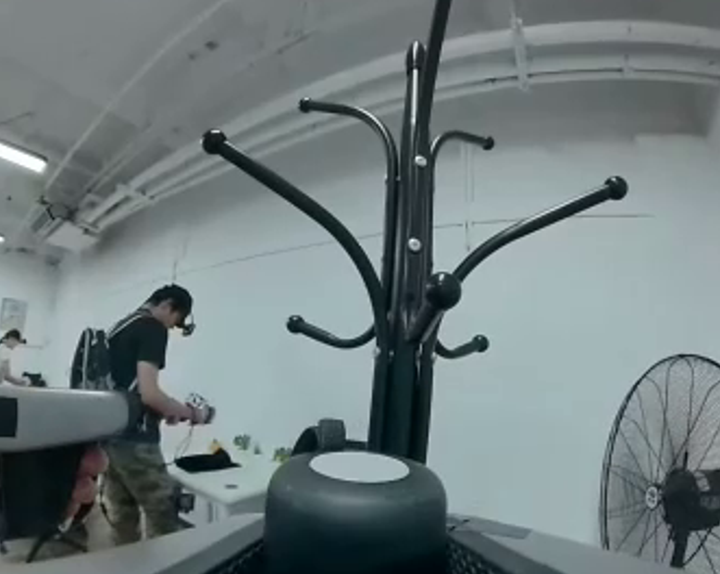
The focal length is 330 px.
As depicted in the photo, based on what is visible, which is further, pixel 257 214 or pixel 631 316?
pixel 257 214

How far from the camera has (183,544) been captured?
0.07 m

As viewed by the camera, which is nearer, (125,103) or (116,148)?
(125,103)

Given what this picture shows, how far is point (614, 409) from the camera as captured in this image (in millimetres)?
1114

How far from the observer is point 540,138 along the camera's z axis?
164.2 cm

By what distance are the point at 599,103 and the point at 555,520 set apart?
216.4 cm

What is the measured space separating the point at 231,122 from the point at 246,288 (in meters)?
1.07

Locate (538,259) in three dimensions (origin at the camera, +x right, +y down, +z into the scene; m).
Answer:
(0.836, -0.149, 1.457)

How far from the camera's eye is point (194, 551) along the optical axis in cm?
6.5

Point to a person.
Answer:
(144, 390)

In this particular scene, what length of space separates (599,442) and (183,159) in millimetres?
2918

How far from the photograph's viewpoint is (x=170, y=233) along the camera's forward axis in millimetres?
2938

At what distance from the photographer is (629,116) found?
1447 millimetres

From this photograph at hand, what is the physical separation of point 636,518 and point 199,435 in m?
2.51

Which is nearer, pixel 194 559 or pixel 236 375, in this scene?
pixel 194 559

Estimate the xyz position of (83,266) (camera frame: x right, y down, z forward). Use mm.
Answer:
(-3989, -457, 4020)

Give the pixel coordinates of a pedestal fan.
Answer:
(697, 494)

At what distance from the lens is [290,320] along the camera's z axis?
36.4 centimetres

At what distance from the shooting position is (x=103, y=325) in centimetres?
324.4
